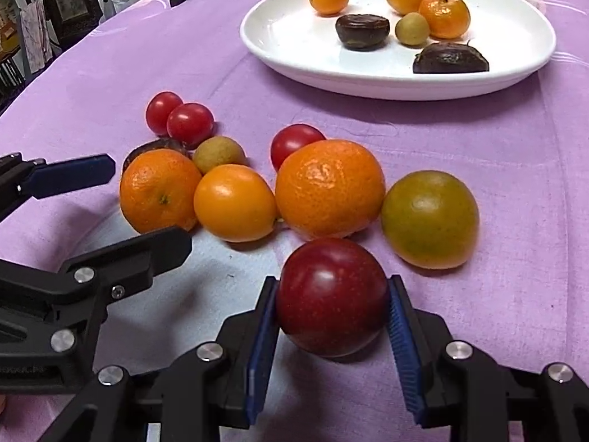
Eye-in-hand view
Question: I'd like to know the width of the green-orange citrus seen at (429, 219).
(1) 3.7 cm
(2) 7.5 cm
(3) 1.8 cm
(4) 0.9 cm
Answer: 1

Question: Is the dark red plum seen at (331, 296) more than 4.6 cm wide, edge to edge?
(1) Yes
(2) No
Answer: 2

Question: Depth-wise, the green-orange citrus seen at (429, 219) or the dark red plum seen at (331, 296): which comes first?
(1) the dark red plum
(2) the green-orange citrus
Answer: 1

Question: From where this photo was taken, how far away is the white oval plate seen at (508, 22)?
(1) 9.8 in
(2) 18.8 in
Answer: 1

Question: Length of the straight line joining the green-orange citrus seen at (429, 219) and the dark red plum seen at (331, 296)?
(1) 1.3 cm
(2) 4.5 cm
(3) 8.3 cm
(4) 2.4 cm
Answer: 2

